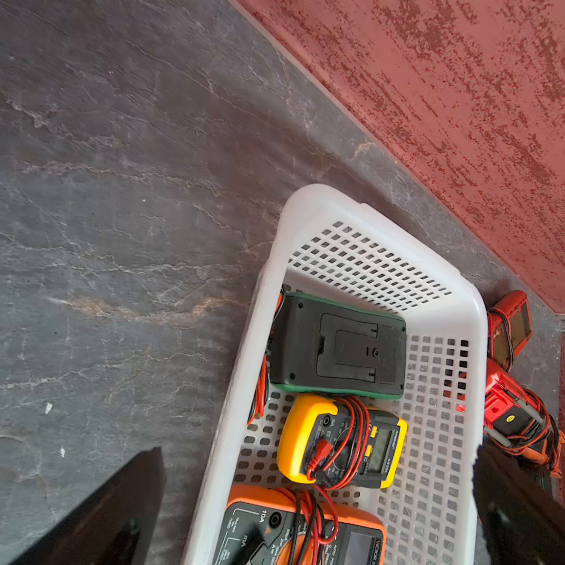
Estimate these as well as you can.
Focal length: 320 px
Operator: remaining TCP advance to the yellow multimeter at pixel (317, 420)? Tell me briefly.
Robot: Roughly 12.7 cm ahead of the tips.
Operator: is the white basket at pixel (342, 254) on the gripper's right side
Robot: yep
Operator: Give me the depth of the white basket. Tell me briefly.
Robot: Close to 27.4 cm.
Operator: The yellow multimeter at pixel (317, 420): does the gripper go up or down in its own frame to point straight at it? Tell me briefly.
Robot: Move down.
